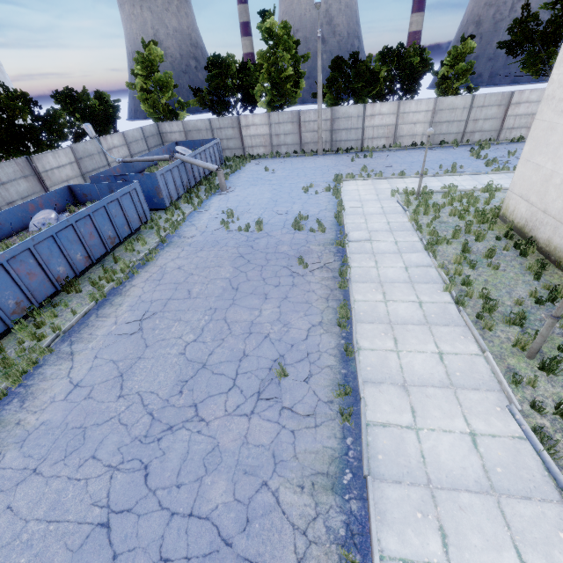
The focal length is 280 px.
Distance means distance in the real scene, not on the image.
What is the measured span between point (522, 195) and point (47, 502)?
55.4 ft

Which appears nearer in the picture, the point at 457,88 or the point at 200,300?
the point at 200,300

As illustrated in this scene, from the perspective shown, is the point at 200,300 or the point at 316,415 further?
the point at 200,300

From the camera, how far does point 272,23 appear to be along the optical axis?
23.9 metres

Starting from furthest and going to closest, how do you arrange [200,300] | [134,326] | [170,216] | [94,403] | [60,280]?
[170,216] > [60,280] > [200,300] > [134,326] > [94,403]

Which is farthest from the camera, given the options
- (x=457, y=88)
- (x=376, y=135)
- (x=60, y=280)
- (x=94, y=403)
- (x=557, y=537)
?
(x=457, y=88)

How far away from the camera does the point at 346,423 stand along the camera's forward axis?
5844 millimetres

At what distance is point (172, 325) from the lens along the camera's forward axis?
28.8 feet

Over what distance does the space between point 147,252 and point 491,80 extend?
10268cm

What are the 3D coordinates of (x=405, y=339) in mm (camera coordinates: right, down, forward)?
(3310, 1543, 7539)

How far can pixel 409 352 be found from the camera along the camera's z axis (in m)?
7.18

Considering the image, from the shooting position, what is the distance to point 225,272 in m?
11.1

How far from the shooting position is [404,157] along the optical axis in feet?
76.6

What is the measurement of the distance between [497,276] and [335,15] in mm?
98496

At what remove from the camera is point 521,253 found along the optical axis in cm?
1016

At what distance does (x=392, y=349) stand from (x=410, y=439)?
2261 mm

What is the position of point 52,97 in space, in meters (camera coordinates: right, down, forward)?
(-18.90, -15.20, 23.22)

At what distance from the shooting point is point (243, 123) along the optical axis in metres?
27.1

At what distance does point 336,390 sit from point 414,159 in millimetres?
22091

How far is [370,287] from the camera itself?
950 cm

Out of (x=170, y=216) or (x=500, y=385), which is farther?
(x=170, y=216)

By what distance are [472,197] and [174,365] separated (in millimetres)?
16215

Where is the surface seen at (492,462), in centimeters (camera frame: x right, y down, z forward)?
(378, 324, 505)
